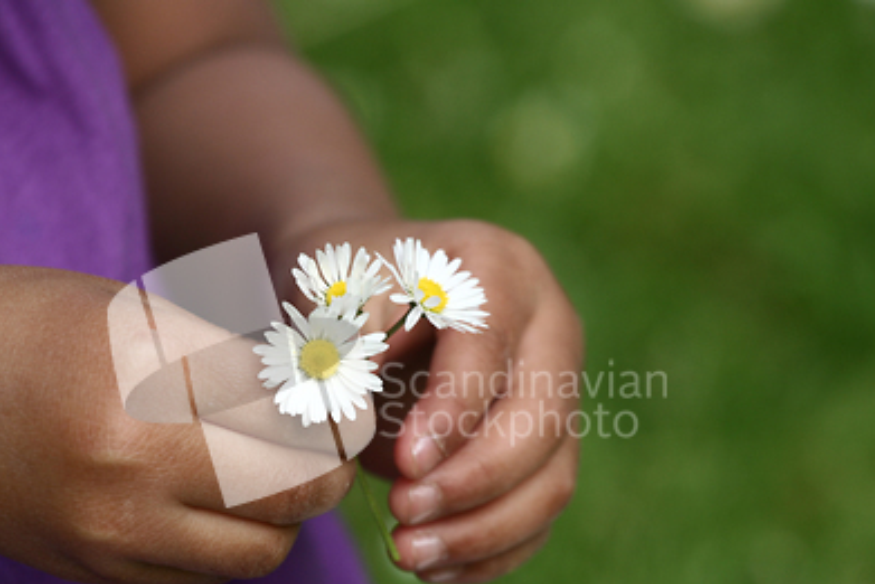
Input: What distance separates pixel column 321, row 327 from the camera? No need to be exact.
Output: roughly 23 centimetres
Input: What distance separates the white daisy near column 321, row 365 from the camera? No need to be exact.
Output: roughly 23 centimetres
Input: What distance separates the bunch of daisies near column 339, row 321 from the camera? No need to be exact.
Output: roughly 23 centimetres
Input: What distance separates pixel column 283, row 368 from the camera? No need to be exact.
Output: roughly 23 centimetres
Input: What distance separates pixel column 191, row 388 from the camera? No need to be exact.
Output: roughly 23 centimetres
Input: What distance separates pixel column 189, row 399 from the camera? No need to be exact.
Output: roughly 23 centimetres
